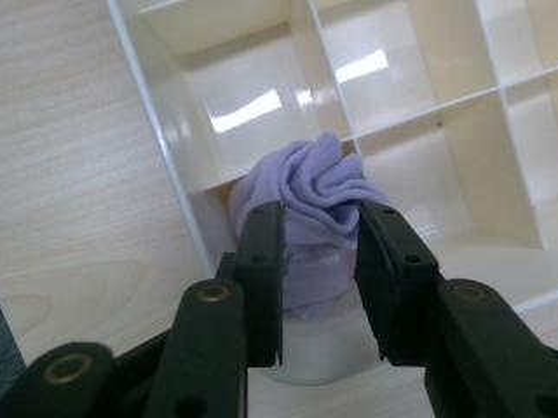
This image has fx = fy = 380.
Please report the distance between the lens and the point at (342,363).
(a) 11.3 centimeters
(b) 17.5 centimeters
Answer: (a)
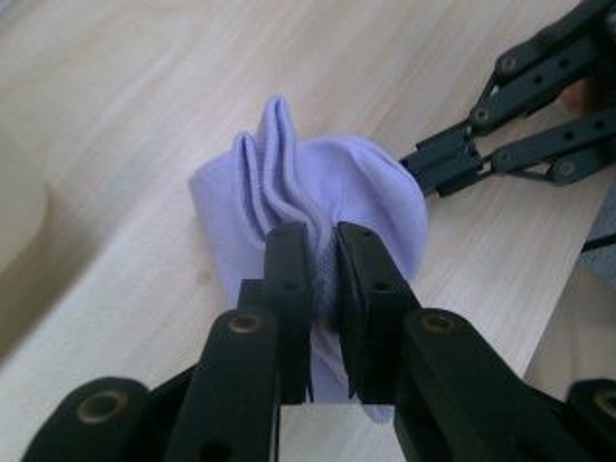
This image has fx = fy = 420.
Please report the distance between the lens and the sock near (324,183).
(a) 11.6 centimeters
(b) 7.4 centimeters
Answer: (a)
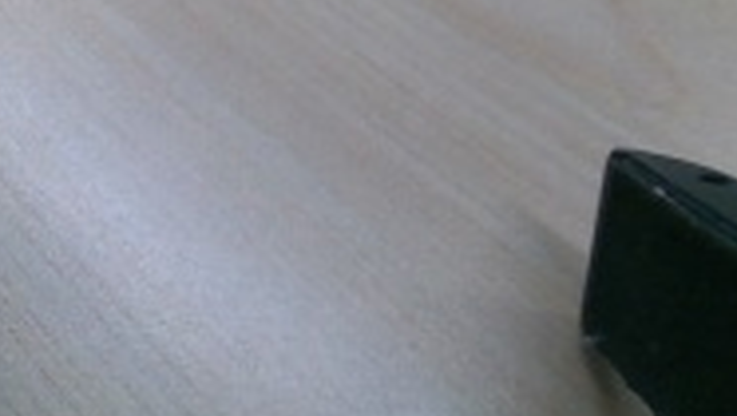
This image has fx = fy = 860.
Please report the distance between the lens and the point at (485,89).
(a) 25.2 centimeters
(b) 12.2 centimeters
Answer: (b)
